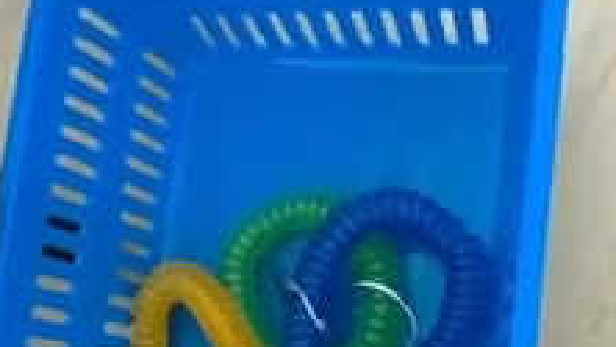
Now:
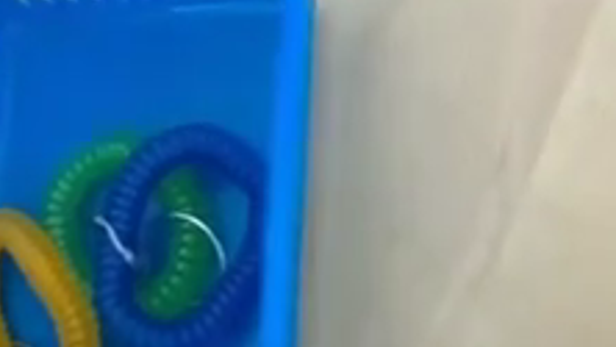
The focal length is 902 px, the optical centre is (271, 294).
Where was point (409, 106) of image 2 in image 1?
out of view
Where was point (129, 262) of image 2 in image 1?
[321, 331]
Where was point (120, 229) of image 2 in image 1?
[312, 295]
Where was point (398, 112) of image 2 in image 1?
[609, 188]
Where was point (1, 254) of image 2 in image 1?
[176, 307]
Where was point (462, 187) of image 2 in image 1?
out of view
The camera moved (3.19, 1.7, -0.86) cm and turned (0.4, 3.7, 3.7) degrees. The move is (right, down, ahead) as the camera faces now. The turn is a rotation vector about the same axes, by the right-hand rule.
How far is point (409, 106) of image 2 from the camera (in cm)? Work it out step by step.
In image 1: out of view, so can't triangulate
Estimated depth ≈ 22.0 cm
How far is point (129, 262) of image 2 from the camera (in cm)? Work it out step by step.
In image 1: (321, 331)
Lens distortion: small
Without the rotation = (321, 331) rotated by (-0.4, -3.7, -3.7) degrees = (265, 336)
Shift in x = 265 - 129 = 136 px
Pixels from centre = 265 - 271 = -6 px
Depth = (focal length * move right - pixels from centre * move ahead) / shift = (902 * 3.19 - (-6) * (-0.86)) / 136 = (2877.38 - 5.16) / 136 = 2872.22 / 136 = 21.1 cm
